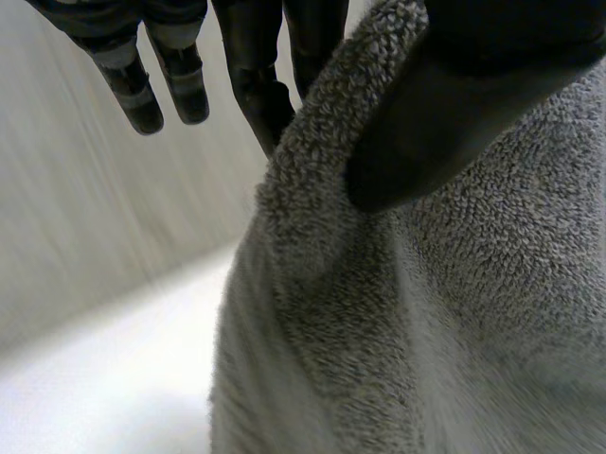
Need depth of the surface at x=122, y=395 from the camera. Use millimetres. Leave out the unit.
417

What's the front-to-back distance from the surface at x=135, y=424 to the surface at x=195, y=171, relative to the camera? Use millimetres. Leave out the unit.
281

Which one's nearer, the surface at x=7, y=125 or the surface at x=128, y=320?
surface at x=7, y=125

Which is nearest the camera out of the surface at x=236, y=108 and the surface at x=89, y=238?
surface at x=89, y=238

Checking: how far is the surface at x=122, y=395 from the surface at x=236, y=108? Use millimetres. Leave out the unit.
510

